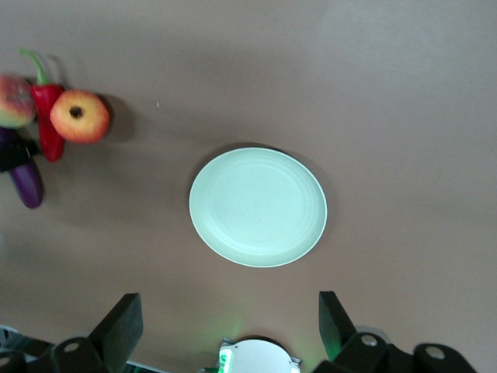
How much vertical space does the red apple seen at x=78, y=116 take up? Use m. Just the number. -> 0.08
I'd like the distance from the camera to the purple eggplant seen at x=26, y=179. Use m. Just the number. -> 0.52
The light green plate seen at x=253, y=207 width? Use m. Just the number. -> 0.22
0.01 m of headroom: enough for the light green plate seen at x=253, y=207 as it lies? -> no
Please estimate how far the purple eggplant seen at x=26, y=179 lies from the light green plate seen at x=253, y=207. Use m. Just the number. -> 0.40
